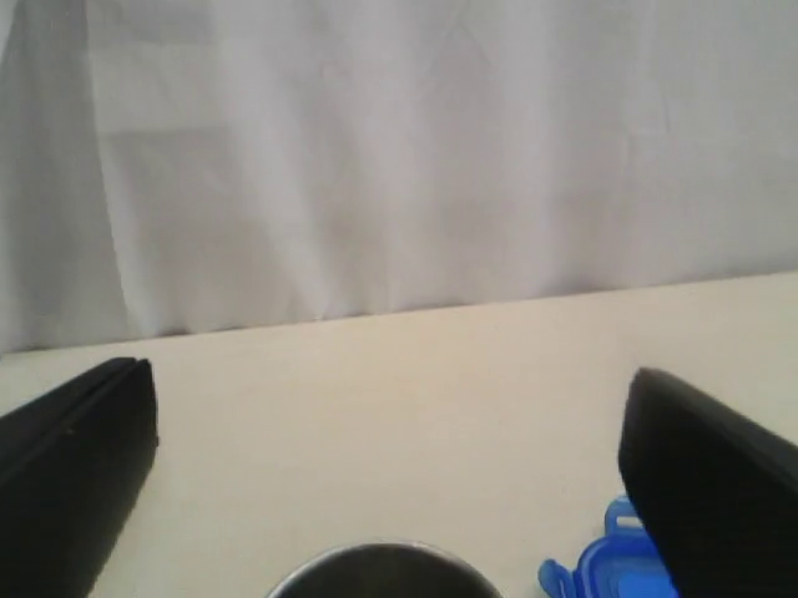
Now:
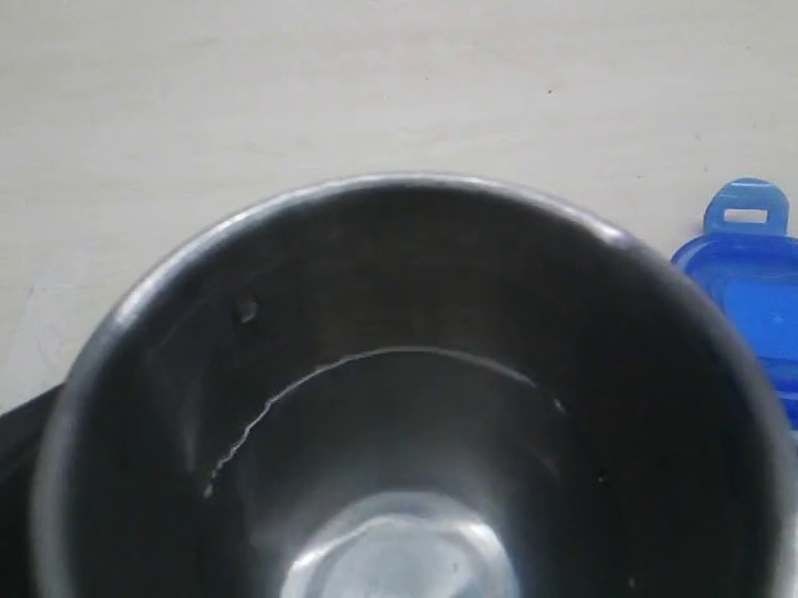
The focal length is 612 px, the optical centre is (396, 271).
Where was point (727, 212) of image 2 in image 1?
[618, 519]
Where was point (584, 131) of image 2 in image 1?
[524, 454]
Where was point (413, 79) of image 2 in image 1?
[404, 413]
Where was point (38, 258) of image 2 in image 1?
[143, 564]
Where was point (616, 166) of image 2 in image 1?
[546, 482]
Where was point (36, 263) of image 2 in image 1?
[142, 568]
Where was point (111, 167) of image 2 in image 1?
[193, 491]
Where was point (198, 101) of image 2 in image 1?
[253, 435]
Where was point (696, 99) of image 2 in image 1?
[602, 427]
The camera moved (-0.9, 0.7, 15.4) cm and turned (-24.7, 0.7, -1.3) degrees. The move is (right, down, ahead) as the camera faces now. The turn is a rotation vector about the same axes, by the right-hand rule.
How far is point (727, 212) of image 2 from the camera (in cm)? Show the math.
Same point in image 1: (618, 519)
Lens distortion: small
Corrected for the turn = (618, 519) rotated by (24.7, -0.7, 1.3) degrees = (591, 247)
Disparity in x = 591 - 727 = -136 px
Pixels from centre = 591 - 396 = 195 px
Depth = (focal length × move right - pixels from centre × move ahead) / disparity = (612 × (-0.9) - 195 × 15.4) / (-136) = (-550.8 - 3003) / (-136) = -3553.8 / (-136) = 26.1 cm
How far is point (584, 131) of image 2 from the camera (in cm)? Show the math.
Same point in image 1: (524, 454)
Lens distortion: small
Corrected for the turn = (524, 454) rotated by (24.7, -0.7, 1.3) degrees = (511, 187)
Disparity in x = 511 - 584 = -73 px
Pixels from centre = 511 - 396 = 115 px
Depth = (focal length × move right - pixels from centre × move ahead) / disparity = (612 × (-0.9) - 115 × 15.4) / (-73) = (-550.8 - 1771) / (-73) = -2321.8 / (-73) = 31.8 cm
